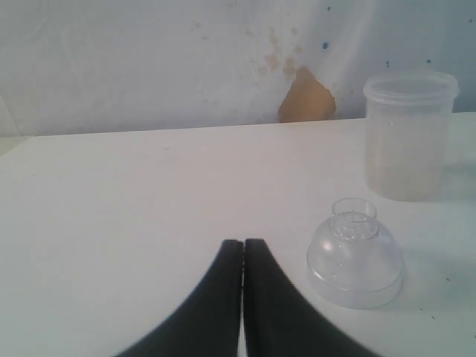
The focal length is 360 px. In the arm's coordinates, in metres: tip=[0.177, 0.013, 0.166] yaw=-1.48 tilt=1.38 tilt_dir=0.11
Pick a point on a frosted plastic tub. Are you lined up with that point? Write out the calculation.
Frosted plastic tub: pixel (408, 134)
Where the gripper would land if lowered vertically: below the image
Offset right in the image ≈ 0.181 m
Offset up in the image ≈ 0.288 m
Image right, in the arm's axes = (cos(yaw), sin(yaw)) = (cos(-1.48), sin(-1.48)) = (0.091, -0.996)
Image up, in the arm's axes = (-sin(yaw), cos(yaw)) = (0.996, 0.091)
Move = offset right * image right + offset up * image up = 0.181 * (0.091, -0.996) + 0.288 * (0.996, 0.091) = (0.303, -0.154) m
New position = tip + move = (0.177, 0.013) + (0.303, -0.154) = (0.480, -0.141) m
Distance to move = sqrt(0.303^2 + (-0.154)^2) = 0.340 m
Lined up (within 0.02 m)? 0.340 >= 0.02, so no
